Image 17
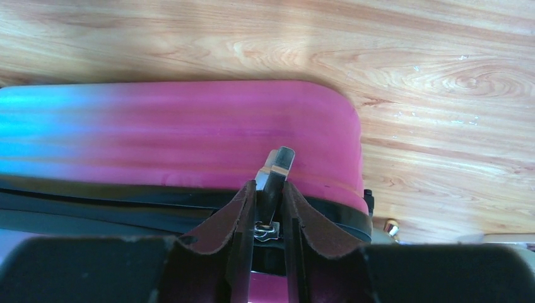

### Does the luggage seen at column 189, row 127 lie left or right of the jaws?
Left

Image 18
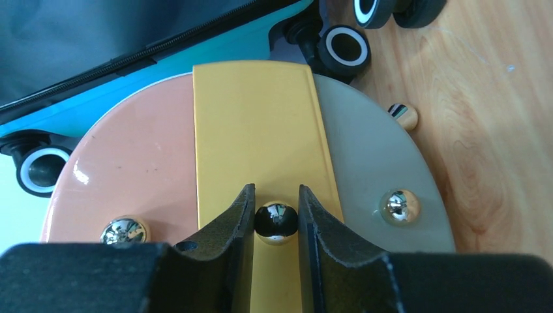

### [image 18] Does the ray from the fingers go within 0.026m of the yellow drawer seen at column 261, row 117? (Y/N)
Y

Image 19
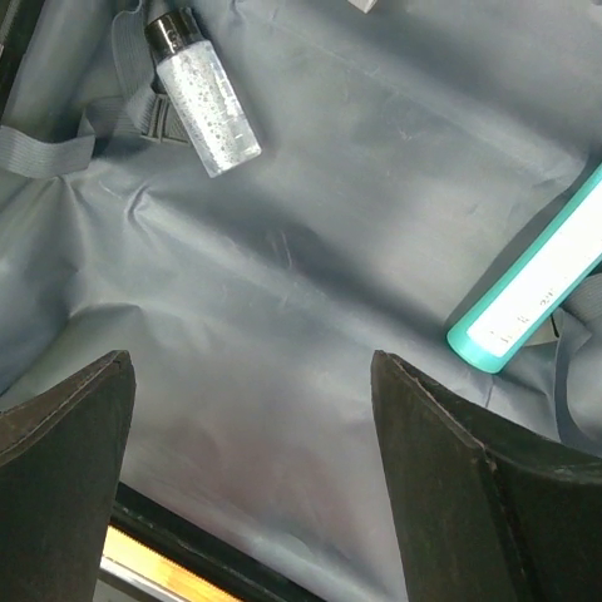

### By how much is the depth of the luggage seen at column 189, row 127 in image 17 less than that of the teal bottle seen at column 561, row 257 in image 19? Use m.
0.096m

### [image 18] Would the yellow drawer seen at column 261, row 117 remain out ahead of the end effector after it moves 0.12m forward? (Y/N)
N

